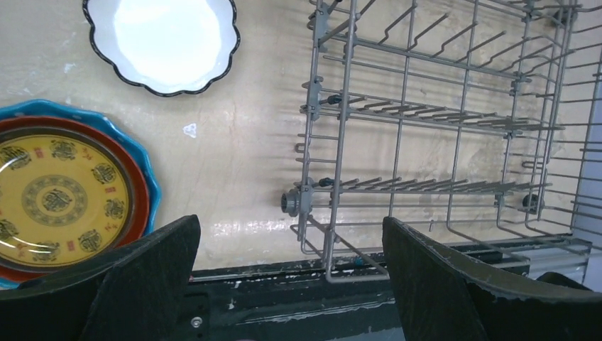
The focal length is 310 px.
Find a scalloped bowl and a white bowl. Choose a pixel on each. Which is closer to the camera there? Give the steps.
Scalloped bowl: at (45, 109), depth ≈ 29.5 cm
White bowl: at (166, 40), depth ≈ 33.4 cm
Compare the depths: 29.5 < 33.4
Answer: scalloped bowl
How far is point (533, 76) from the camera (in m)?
0.518
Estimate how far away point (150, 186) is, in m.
0.339
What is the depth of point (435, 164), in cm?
49.3
